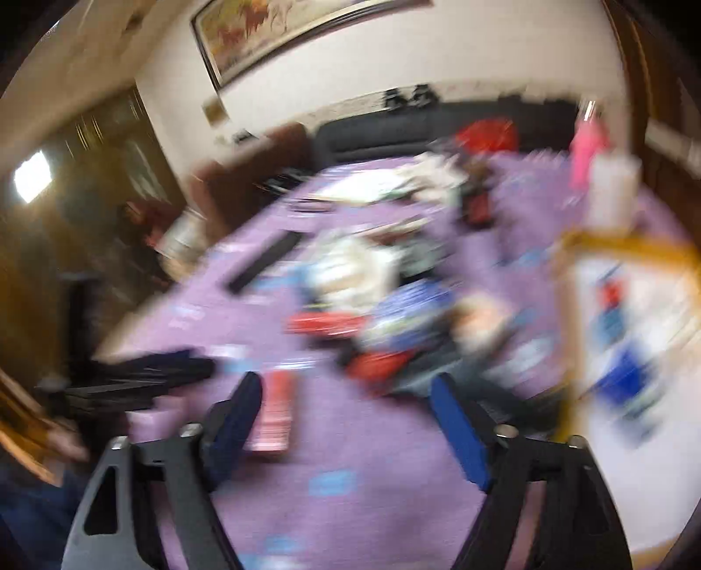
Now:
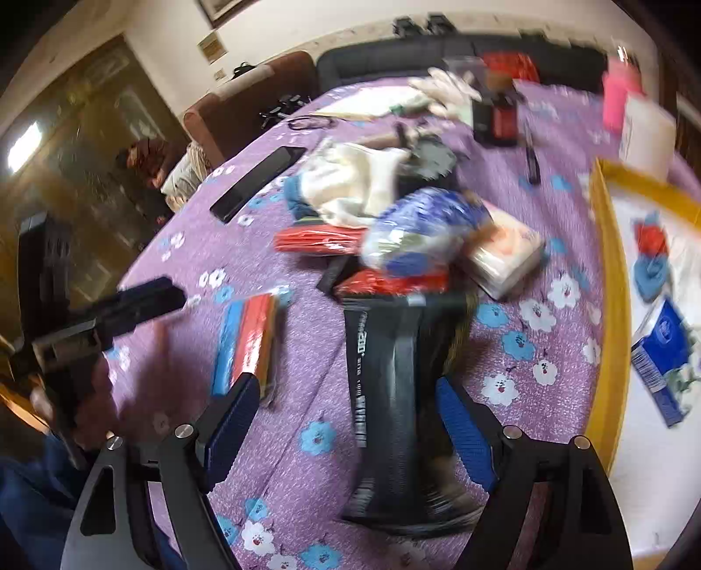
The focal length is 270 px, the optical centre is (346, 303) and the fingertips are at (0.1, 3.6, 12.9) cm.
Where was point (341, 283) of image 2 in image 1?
[349, 362]
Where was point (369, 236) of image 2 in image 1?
[370, 323]
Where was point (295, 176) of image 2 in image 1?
[304, 266]
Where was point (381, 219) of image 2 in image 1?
[380, 310]
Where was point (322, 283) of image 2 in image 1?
[333, 361]
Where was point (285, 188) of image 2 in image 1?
[294, 276]
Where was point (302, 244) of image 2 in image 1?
[314, 328]
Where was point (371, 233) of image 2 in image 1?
[371, 321]
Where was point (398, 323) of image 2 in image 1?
[398, 391]
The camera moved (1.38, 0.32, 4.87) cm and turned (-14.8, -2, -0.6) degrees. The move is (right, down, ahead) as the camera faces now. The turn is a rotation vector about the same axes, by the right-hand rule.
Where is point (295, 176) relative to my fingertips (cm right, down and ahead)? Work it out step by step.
In image 1: (304, 266)
Lens distortion: too large to triangulate
Estimated depth ≈ 23.5 cm
Right of the camera ≈ -4.8 cm
Down from the camera ≈ -12.1 cm
From the fingertips = (right, down, depth) − fingertips = (-4.8, -12.1, 23.5) − (0.1, 3.6, 12.9) = (-4.9, -15.7, 10.6) cm
Would closing now pinch that exact spot? no
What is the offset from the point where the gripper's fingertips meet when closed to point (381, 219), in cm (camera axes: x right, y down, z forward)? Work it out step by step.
In image 1: (380, 310)
Lens distortion: too large to triangulate
Estimated depth ≈ 15.8 cm
Right of the camera ≈ 2.2 cm
Down from the camera ≈ -5.1 cm
From the fingertips = (right, down, depth) − fingertips = (2.2, -5.1, 15.8) − (0.1, 3.6, 12.9) = (2.1, -8.7, 2.9) cm
Would closing now pinch that exact spot? no
